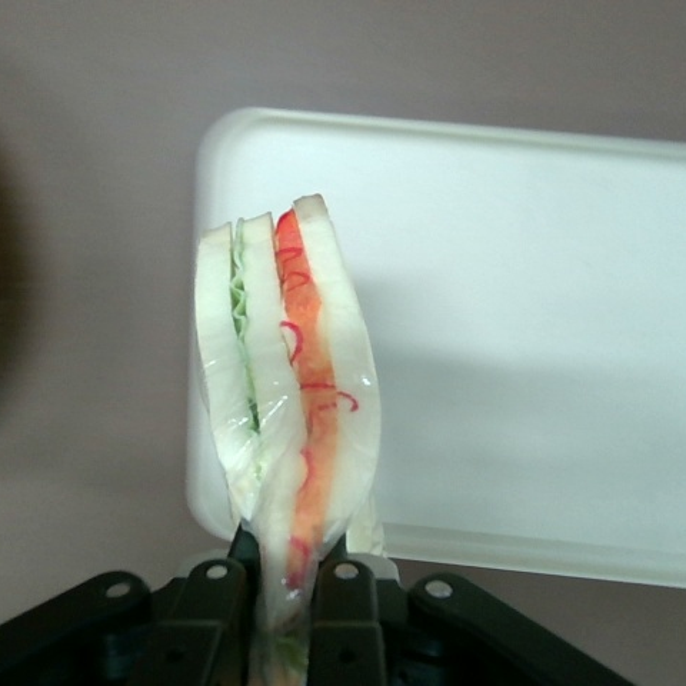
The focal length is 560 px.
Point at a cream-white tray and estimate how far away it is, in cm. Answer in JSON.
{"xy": [565, 329], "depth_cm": 33.4}
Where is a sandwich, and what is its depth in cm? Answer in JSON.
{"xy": [286, 386], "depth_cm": 14.7}
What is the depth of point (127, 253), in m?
0.34
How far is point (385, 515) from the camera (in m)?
0.36
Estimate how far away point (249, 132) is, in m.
0.32
